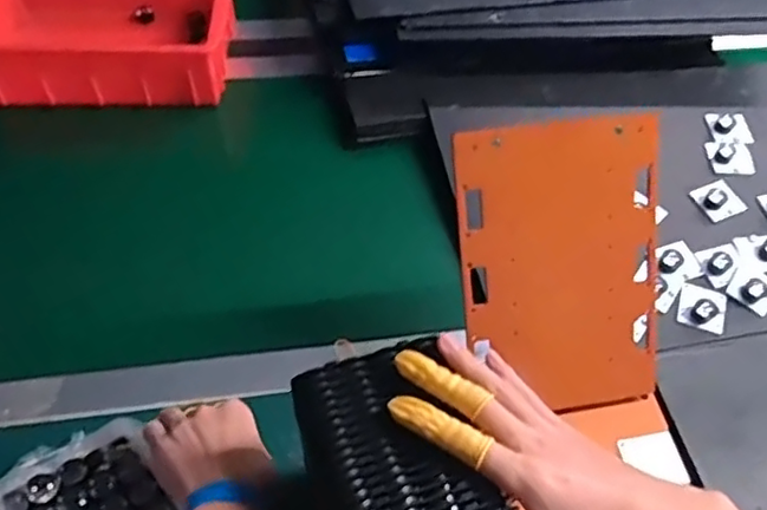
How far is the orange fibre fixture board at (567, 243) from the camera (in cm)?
56.7
